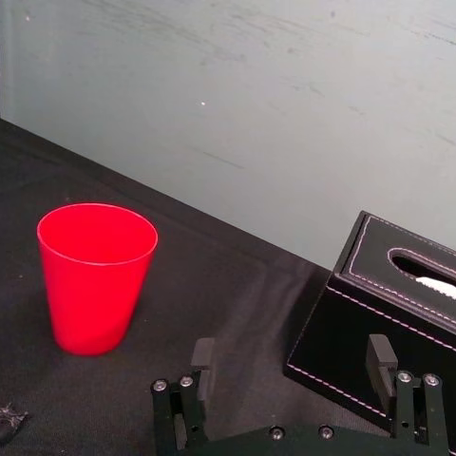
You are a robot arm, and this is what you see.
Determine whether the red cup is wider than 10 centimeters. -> nope
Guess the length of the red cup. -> 9 centimeters.
